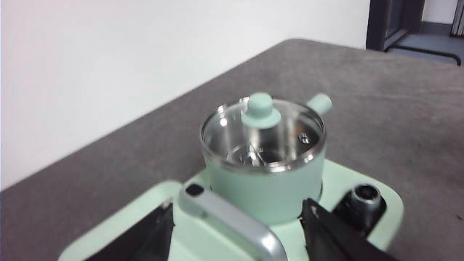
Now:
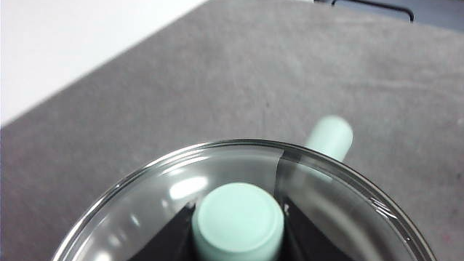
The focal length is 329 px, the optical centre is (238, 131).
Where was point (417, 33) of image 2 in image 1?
[424, 66]
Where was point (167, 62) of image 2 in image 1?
[242, 83]
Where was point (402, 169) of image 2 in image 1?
[382, 140]
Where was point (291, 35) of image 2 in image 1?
[327, 68]
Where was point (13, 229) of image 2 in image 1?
[159, 155]
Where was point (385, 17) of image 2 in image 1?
[402, 56]
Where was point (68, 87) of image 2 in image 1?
[182, 95]
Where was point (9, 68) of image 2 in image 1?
[156, 81]
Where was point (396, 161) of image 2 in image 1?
[380, 137]
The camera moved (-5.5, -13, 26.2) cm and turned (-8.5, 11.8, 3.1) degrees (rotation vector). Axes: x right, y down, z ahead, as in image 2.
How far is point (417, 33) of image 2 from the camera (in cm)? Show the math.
Match in image 1: (424, 66)
Lens distortion: small
Without the rotation = (424, 66) rotated by (8.5, -11.8, -3.1) degrees = (344, 14)
Disparity in x = 344 - 417 = -73 px
Pixels from centre = 344 - 238 = 106 px
Depth = (focal length × move right - pixels from centre × move ahead) / disparity = (329 × (-5.5) - 106 × 26.2) / (-73) = (-1809.5 - 2777.2) / (-73) = -4586.7 / (-73) = 62.8 cm
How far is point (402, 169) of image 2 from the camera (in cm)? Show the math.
Match in image 1: (382, 140)
Lens distortion: small
Without the rotation = (382, 140) rotated by (8.5, -11.8, -3.1) degrees = (307, 86)
Disparity in x = 307 - 402 = -95 px
Pixels from centre = 307 - 238 = 69 px
Depth = (focal length × move right - pixels from centre × move ahead) / disparity = (329 × (-5.5) - 69 × 26.2) / (-95) = (-1809.5 - 1807.8) / (-95) = -3617.3 / (-95) = 38.1 cm
